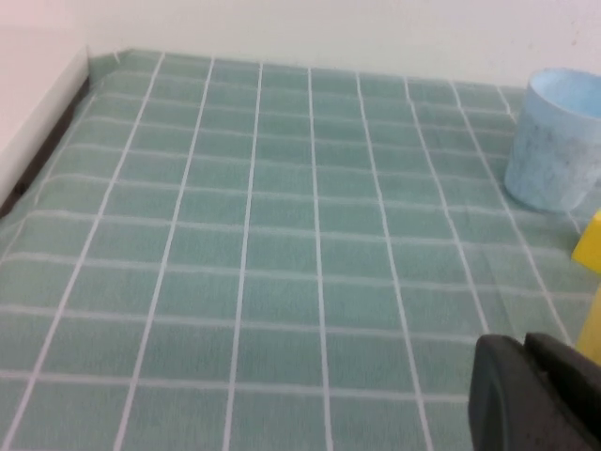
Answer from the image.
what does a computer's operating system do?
it manages the hardware and lets other programs run on the computer.

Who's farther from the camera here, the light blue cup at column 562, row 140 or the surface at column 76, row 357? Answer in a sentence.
Comparing the light blue cup at column 562, row 140 with the surface at column 76, row 357, the object at greater depth is the light blue cup at column 562, row 140.

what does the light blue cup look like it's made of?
probably plastic or ceramic

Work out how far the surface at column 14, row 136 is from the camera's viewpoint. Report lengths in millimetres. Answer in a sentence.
In this image, the depth of the surface at column 14, row 136 is roughly 423 millimetres.

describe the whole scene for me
a muted green surface marked with a grid of white lines fills most of the view. a light blue cup stands near the top right, with part of a yellow object below it at the edge. a dark gripper part pokes into the bottom right corner, and a white strip runs along the upper left.

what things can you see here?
a green surface with a white grid, a light blue cup, part of something yellow, a dark gripper part and a white edge on the left.

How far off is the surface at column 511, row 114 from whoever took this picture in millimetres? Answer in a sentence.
As far as I can tell, the surface at column 511, row 114 is 547 millimetres from the camera.

